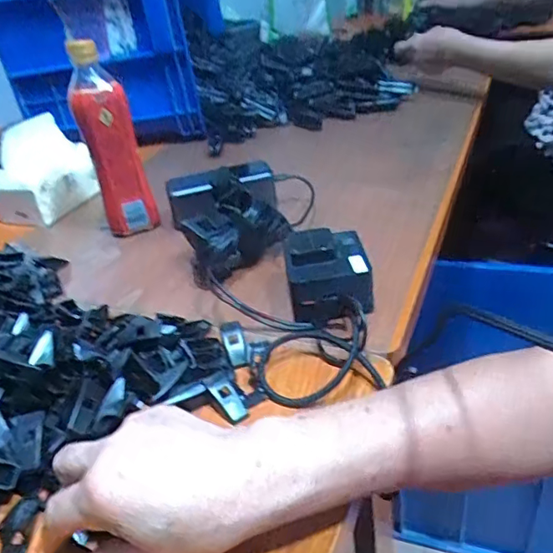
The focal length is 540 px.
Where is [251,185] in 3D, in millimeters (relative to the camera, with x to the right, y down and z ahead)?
(-29, -109, 639)

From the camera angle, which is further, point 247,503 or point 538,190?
point 538,190

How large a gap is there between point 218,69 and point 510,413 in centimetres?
93.5

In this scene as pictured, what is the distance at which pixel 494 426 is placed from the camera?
0.301 m

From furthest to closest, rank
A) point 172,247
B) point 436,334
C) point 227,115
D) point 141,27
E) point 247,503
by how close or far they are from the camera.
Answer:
point 436,334
point 227,115
point 141,27
point 172,247
point 247,503

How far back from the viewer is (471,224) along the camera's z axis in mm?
1070

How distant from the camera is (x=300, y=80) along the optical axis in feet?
3.396

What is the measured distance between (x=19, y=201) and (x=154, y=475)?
22.11 inches

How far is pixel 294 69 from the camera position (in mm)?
1067

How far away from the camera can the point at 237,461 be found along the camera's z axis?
280mm

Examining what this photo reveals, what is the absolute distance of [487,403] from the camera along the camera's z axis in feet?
1.009

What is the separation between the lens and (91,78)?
0.605 meters

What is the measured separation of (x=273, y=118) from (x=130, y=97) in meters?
0.253

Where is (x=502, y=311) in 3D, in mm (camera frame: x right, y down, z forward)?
(445, 68, 1056)

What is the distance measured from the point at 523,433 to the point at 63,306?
0.428 m

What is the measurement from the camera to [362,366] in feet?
1.339

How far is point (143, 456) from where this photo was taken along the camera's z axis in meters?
0.277

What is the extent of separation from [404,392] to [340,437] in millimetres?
51

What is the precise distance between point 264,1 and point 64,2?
3.168 feet

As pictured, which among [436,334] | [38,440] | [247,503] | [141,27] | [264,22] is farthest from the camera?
[264,22]

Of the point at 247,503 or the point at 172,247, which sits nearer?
the point at 247,503

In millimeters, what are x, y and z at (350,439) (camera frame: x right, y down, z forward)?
(40, 88, 290)

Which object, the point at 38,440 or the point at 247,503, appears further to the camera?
the point at 38,440
